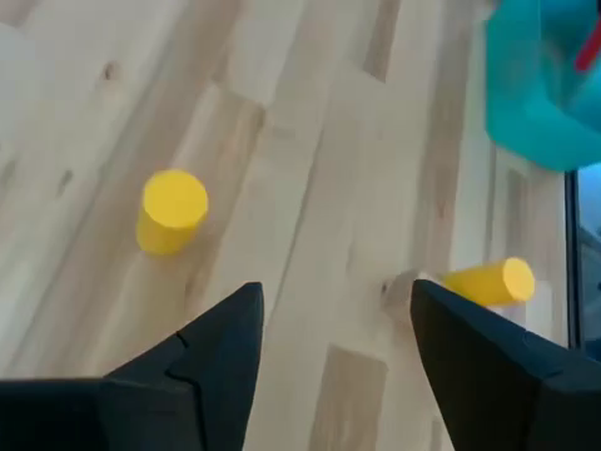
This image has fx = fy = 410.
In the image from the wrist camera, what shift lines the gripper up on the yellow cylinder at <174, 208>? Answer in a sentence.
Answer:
To aim the arm at the yellow cylinder at <174, 208>, jog it 0.068 m to the left and 0.001 m up.
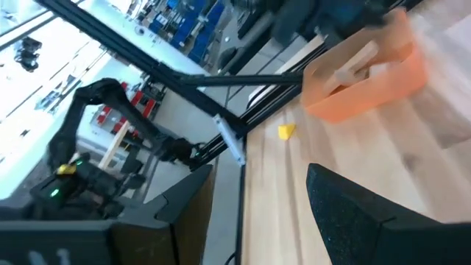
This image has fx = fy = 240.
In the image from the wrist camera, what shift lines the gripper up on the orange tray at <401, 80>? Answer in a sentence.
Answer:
To aim the arm at the orange tray at <401, 80>, jog it 0.224 m to the right and 0.010 m up.
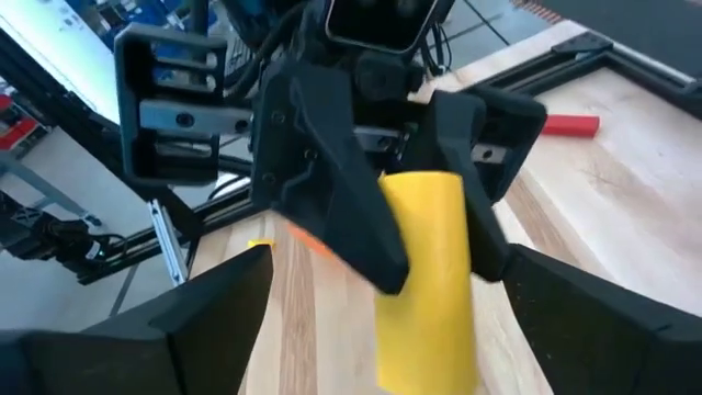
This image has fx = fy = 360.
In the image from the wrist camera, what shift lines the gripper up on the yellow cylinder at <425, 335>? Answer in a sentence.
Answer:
To aim the arm at the yellow cylinder at <425, 335>, jog it 0.007 m to the right and 0.008 m down.
